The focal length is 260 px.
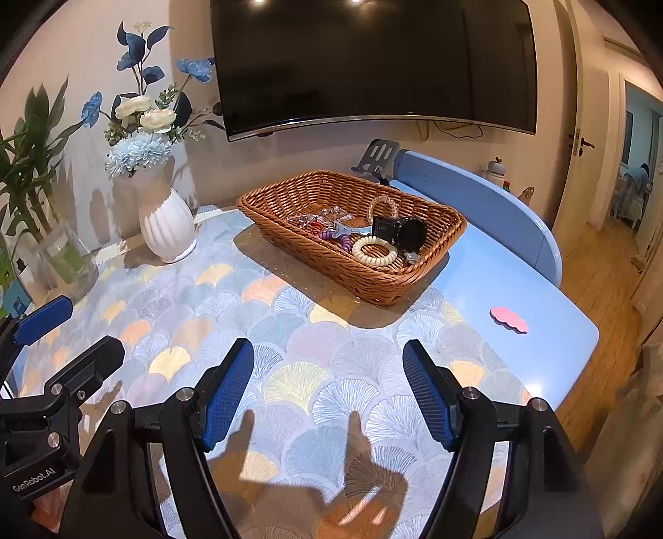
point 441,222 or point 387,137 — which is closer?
point 441,222

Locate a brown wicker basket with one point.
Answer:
[352,275]

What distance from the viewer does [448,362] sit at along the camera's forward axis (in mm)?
206

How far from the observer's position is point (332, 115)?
14.92 inches

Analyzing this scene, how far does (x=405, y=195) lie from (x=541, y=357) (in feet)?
0.923

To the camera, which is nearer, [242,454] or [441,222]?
[242,454]

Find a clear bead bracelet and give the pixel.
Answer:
(383, 205)

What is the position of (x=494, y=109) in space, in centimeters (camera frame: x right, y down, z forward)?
(44.8, -45.2, 47.0)

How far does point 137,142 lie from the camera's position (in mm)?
233

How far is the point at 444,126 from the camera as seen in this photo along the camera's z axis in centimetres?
56.9

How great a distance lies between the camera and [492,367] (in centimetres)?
19.4

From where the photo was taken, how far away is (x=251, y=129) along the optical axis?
13.65 inches

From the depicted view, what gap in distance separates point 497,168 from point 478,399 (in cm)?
85.0

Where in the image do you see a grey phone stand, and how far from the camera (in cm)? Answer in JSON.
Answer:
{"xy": [377, 159], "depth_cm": 44.5}

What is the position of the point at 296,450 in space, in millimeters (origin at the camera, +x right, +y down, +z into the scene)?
(-25, 132, 159)

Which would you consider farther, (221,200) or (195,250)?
(221,200)

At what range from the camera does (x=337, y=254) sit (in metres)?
0.232

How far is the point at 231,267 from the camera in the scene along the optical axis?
1.120 ft

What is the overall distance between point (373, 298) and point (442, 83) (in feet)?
1.650

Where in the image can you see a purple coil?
[336,239]

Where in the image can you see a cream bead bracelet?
(374, 250)

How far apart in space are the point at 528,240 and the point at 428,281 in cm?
18.5
